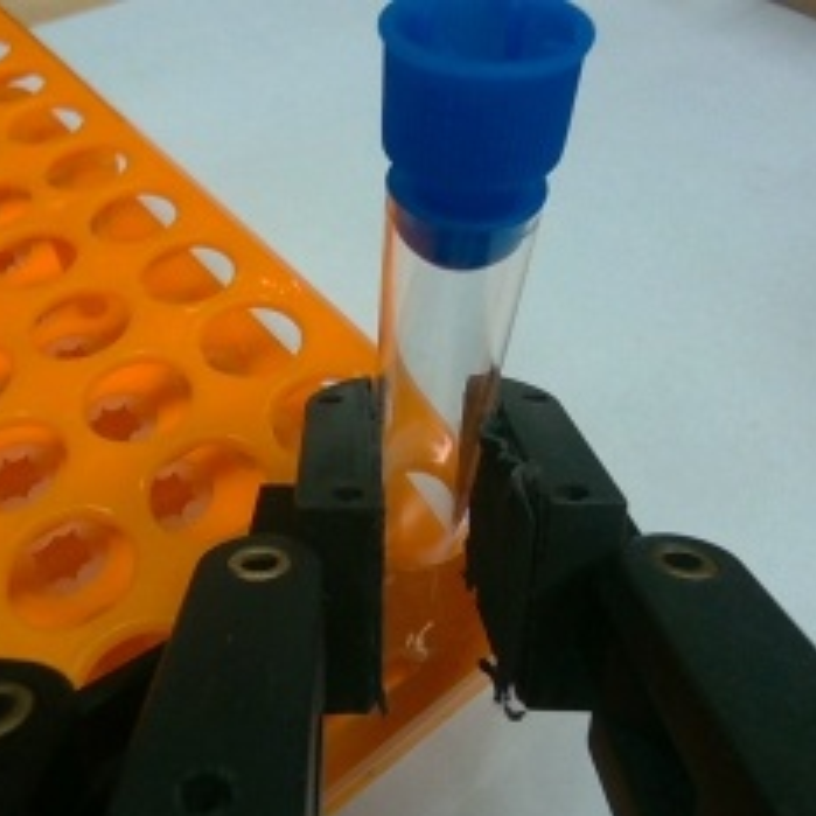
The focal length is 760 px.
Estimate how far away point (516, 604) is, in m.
0.079
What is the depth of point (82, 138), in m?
0.176
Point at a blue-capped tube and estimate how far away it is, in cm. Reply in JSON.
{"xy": [443, 323], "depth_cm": 6.5}
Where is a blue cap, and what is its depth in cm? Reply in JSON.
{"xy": [485, 92], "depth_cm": 4.7}
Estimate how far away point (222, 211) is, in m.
0.159
